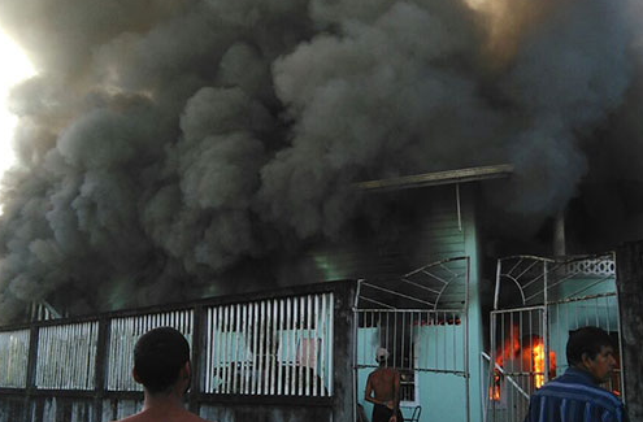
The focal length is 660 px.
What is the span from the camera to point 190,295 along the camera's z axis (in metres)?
16.5

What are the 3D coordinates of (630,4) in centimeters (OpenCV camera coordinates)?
(675, -450, 1441)

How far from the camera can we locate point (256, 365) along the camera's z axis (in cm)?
819

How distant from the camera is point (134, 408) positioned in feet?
32.8

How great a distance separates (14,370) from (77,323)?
3068 millimetres

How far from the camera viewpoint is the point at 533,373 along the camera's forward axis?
6318 mm

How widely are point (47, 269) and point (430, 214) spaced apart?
12103 millimetres

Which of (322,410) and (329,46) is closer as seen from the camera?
(322,410)

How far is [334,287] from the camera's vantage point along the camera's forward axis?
7.50 m

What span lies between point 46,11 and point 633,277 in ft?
59.7

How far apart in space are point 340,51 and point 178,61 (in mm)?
5402

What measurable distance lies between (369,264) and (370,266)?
8 centimetres

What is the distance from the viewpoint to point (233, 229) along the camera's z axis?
48.6ft

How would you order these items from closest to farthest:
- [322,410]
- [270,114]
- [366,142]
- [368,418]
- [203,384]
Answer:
[322,410]
[203,384]
[368,418]
[366,142]
[270,114]

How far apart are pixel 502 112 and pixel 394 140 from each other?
8.42ft

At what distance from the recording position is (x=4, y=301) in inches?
787

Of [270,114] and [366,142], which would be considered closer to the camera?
[366,142]

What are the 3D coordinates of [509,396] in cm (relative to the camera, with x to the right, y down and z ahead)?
(219, 216, 755)

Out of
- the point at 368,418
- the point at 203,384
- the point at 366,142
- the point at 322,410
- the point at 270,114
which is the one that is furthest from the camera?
the point at 270,114

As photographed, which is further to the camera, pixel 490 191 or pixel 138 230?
pixel 138 230

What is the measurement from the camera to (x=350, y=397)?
7.19 meters

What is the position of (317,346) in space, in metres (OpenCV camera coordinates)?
(-0.04, 1.55, 7.55)

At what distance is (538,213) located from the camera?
11.8 meters
